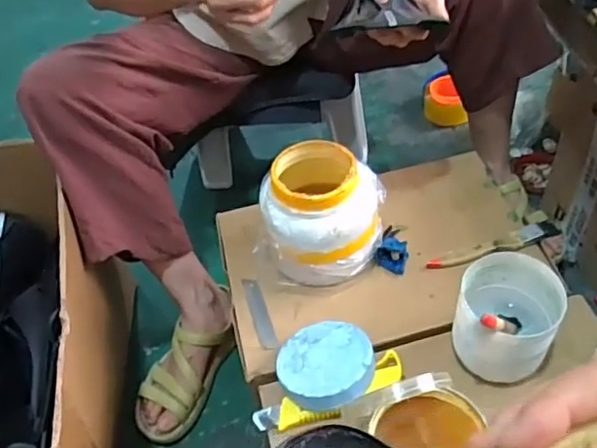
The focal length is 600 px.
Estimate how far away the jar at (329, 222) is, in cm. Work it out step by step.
Edges: (322, 140), (322, 286)
Actual size ~ 16.8 cm
Size in pixels = 286 - 140 = 146 px
Distance = focal length * actual size / size in pixels = 600 * 16.8 / 146 = 69.0 cm
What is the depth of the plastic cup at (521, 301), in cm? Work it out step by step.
Edges: (509, 251), (509, 383)
Actual size ~ 12.7 cm
Size in pixels = 383 - 251 = 132 px
Distance = focal length * actual size / size in pixels = 600 * 12.7 / 132 = 57.7 cm
